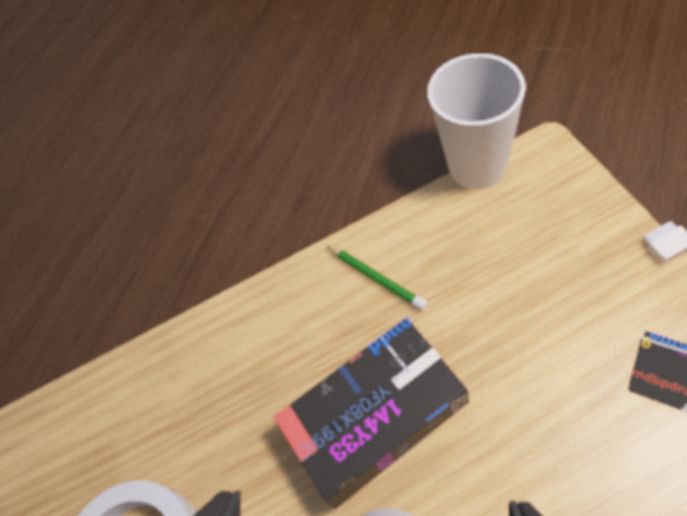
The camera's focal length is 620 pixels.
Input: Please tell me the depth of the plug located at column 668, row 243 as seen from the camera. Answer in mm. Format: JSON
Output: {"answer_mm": 519}
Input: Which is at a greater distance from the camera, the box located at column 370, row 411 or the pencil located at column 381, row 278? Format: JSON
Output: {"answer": "pencil"}
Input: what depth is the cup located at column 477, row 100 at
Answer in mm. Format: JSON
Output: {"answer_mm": 573}
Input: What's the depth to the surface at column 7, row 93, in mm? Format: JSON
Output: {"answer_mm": 808}
